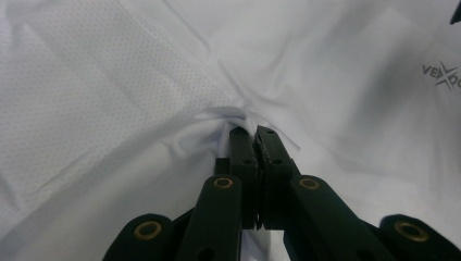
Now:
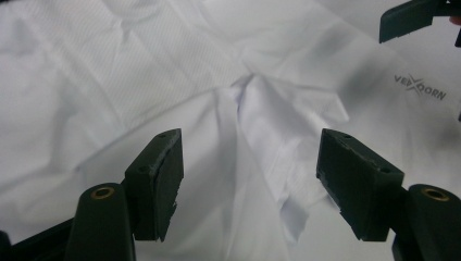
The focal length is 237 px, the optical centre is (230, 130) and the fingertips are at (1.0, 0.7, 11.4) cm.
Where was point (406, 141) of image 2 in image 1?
[434, 159]
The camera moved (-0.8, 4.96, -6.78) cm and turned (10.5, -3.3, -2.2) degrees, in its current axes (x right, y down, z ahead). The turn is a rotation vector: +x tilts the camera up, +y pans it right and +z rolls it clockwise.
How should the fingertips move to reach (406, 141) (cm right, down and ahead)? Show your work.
Match in image 1: (434, 159)
Lens distortion: small
Without the rotation = (434, 159) rotated by (-10.5, 3.3, 2.2) degrees = (467, 217)
Disparity in y = 217 - 141 = 76 px
Pixels from centre = 217 - 130 = 87 px
Depth = (focal length * move down - pixels from centre * move ahead) / disparity = (237 * 4.96 - 87 * (-6.78)) / 76 = (1175.52 - (-589.86)) / 76 = 1765.38 / 76 = 23.2 cm
Right of the camera: about 17.4 cm
Down from the camera: about 1.1 cm
From the fingertips = (right, down, depth) - fingertips = (17.4, 1.1, 23.2) - (1.0, 0.7, 11.4) = (16.4, 0.4, 11.8) cm
Between the fingers? no
